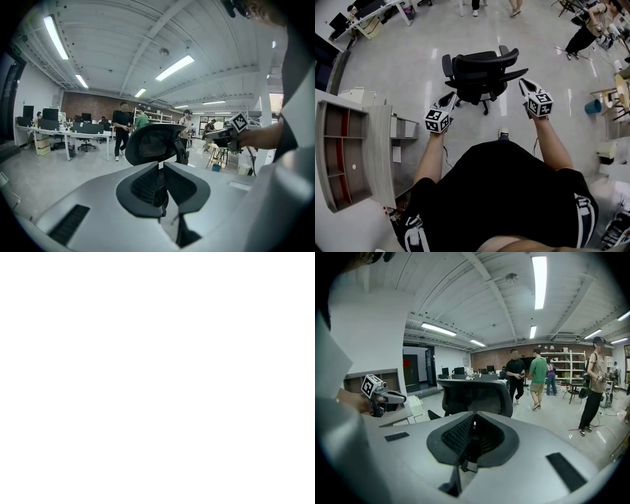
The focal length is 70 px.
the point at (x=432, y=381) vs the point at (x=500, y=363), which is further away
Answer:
point at (x=500, y=363)
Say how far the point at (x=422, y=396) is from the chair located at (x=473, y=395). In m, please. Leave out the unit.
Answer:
4.06
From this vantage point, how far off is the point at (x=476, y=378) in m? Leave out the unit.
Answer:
2.55
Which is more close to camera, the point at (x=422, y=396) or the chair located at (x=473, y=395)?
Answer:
chair located at (x=473, y=395)
